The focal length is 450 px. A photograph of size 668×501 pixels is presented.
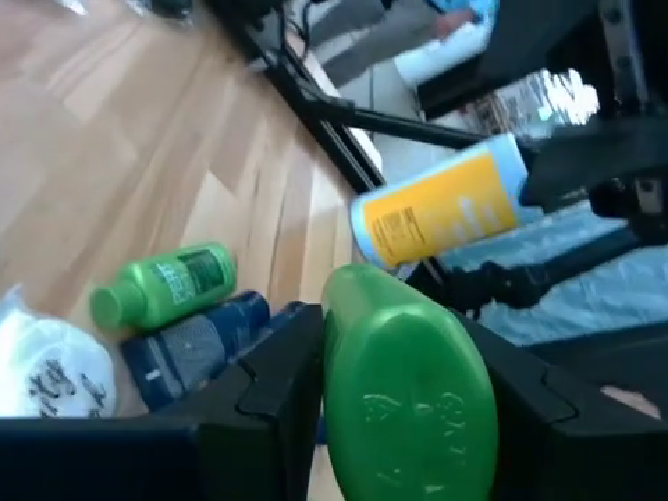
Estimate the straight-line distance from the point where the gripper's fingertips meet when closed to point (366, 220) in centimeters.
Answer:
48.5

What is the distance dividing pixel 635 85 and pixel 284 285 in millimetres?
301

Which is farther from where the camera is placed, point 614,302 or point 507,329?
point 507,329

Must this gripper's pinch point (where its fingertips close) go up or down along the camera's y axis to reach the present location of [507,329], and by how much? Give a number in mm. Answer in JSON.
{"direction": "down", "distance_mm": 433}

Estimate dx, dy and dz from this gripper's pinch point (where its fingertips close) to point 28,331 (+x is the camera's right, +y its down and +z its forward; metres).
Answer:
(-0.132, 0.012, 0.068)

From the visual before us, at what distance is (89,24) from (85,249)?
6.77 inches

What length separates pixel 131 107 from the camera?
32.0 cm

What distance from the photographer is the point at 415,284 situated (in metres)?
0.802

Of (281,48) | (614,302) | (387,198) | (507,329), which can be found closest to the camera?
(281,48)

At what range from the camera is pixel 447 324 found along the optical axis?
73 mm

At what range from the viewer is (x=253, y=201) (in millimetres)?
417

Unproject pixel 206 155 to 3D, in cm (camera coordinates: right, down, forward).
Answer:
(-10.7, -8.0, 37.8)

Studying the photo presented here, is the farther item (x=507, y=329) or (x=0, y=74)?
(x=507, y=329)

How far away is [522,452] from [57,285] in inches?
9.29

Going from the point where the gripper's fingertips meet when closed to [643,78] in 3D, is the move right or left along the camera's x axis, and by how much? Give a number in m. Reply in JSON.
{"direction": "right", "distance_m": 0.120}

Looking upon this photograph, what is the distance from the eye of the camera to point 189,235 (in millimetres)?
325

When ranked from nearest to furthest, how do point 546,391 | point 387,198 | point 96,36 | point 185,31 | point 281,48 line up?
point 546,391 → point 96,36 → point 185,31 → point 281,48 → point 387,198

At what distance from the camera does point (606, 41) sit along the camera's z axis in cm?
18.3

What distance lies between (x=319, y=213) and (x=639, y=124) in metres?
0.375

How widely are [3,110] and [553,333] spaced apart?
269.1cm

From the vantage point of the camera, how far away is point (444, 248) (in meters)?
0.587

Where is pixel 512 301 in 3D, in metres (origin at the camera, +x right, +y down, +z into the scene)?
(0.328, 0.093, 0.823)

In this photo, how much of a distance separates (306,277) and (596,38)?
322 mm

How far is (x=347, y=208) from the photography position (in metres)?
0.617

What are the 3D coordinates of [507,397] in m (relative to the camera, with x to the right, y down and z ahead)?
(0.026, 0.022, 0.066)

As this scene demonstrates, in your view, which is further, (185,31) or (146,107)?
(185,31)

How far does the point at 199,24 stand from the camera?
44.0 cm
